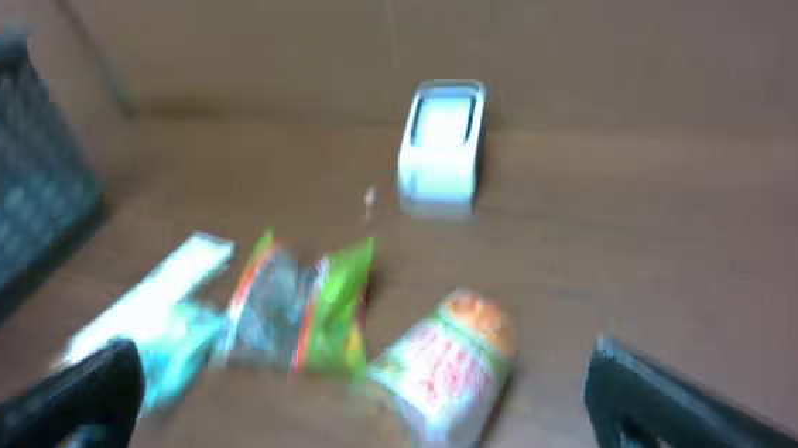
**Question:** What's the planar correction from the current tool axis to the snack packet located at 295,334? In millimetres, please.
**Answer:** You'd move 63 mm left and 220 mm down.

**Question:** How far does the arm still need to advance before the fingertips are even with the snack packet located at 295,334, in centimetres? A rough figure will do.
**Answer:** Close to 26 cm.

